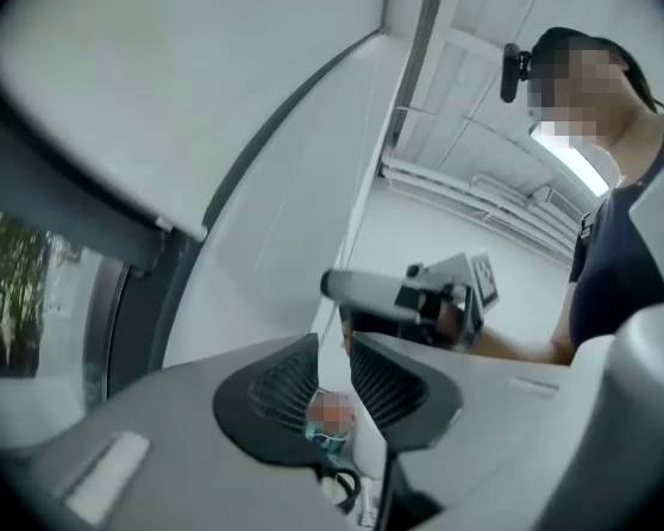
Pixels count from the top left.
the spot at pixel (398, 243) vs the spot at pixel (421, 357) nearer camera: spot at pixel (421, 357)
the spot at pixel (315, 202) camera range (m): 0.28
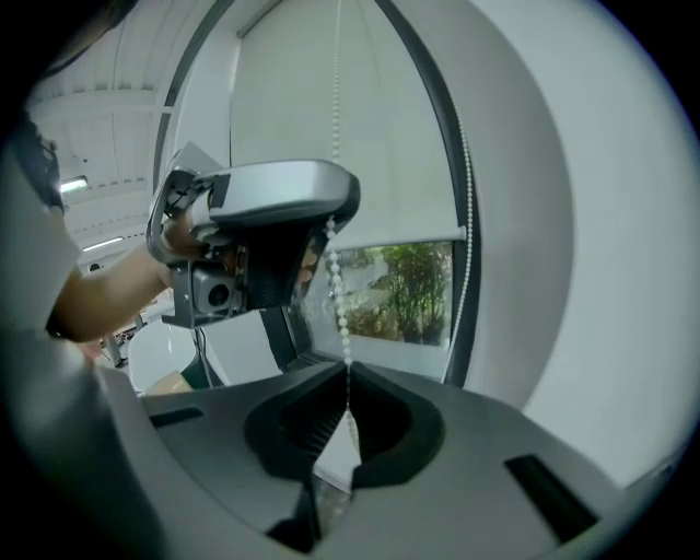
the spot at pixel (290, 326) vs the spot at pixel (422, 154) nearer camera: spot at pixel (422, 154)
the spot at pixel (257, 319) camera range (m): 0.67
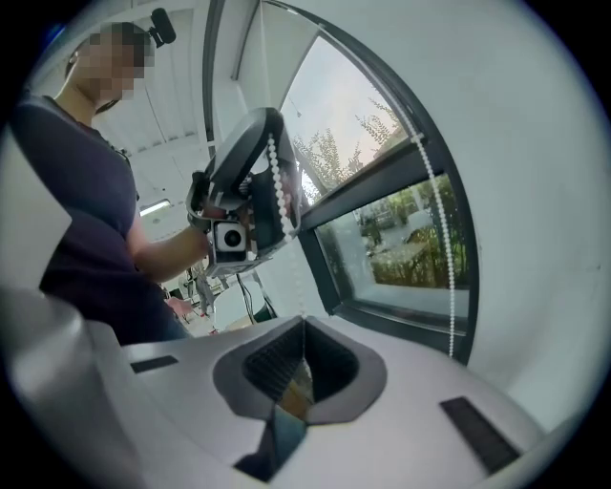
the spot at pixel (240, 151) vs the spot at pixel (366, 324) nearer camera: spot at pixel (240, 151)
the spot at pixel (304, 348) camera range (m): 0.10
